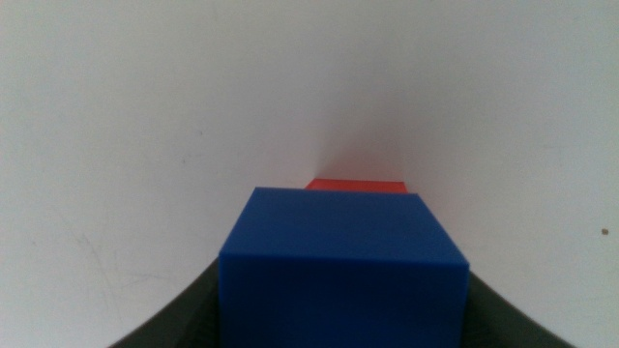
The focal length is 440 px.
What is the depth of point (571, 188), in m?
0.221
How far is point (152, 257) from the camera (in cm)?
24.5
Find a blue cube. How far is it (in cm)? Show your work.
Pixel: (344, 271)
Edges: (219, 267), (468, 267)
Size in pixels = 468 - 219 = 249 px
Physical size ~ 5.6 cm
Distance = focal length * physical size / size in pixels = 440 * 5.6 / 249 = 9.9 cm
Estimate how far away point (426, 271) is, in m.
0.099
